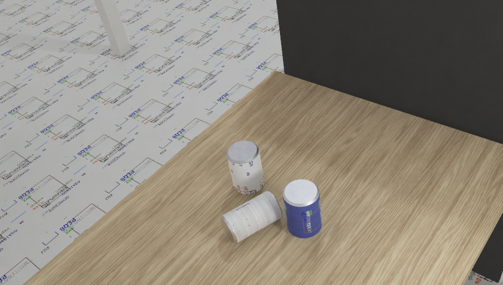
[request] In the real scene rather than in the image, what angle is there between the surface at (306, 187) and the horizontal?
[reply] Around 0 degrees.
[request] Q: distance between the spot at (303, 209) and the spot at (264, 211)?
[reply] Around 99 mm.
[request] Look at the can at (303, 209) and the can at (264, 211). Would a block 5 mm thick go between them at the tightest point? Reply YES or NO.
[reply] YES.
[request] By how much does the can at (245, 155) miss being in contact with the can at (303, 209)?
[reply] Around 111 mm.
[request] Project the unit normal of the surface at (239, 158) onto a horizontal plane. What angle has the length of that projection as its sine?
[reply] Around 2 degrees.
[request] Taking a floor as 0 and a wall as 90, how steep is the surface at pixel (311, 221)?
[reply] Around 90 degrees.
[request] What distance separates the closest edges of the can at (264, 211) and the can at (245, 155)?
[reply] Around 46 mm.
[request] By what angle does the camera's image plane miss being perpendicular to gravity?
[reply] Around 49 degrees.
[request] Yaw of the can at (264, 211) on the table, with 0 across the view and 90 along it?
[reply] Around 31 degrees.
